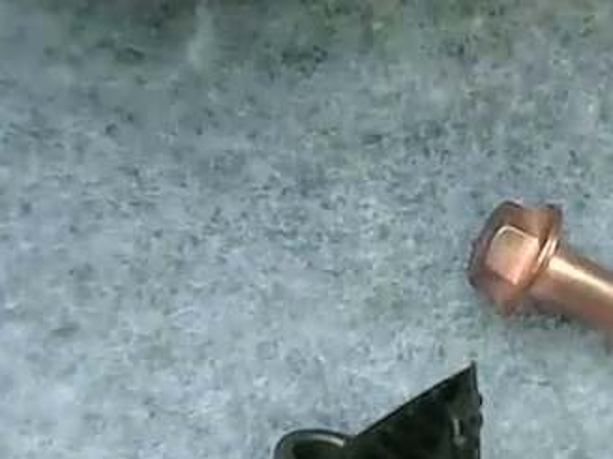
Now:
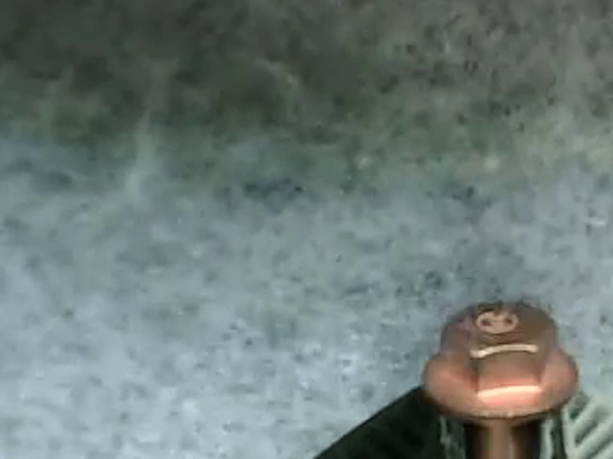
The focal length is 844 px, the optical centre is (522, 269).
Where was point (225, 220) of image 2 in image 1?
[267, 83]
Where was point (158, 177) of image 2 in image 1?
[213, 47]
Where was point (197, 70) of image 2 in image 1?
out of view
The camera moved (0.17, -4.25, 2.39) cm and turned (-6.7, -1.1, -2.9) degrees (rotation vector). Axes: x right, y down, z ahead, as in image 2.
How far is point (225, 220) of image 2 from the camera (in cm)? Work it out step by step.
In image 1: (267, 83)
Lens distortion: small
Without the rotation = (267, 83) rotated by (6.7, 1.1, 2.9) degrees = (289, -35)
Disparity in y = -35 − 220 = -255 px
Pixels from centre = -35 − 269 = -304 px
Depth = (focal length × move down − pixels from centre × move ahead) / disparity = (844 × (-4.25) − (-304) × 2.39) / (-255) = (-3587 − (-726.56)) / (-255) = -2860.44 / (-255) = 11.2 cm
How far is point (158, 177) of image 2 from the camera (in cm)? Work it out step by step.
In image 1: (213, 47)
Lens distortion: small
Without the rotation = (213, 47) rotated by (6.7, 1.1, 2.9) degrees = (234, -76)
Disparity in y = -76 − 177 = -253 px
Pixels from centre = -76 − 269 = -345 px
Depth = (focal length × move down − pixels from centre × move ahead) / disparity = (844 × (-4.25) − (-345) × 2.39) / (-253) = (-3587 − (-824.55)) / (-253) = -2762.45 / (-253) = 10.9 cm
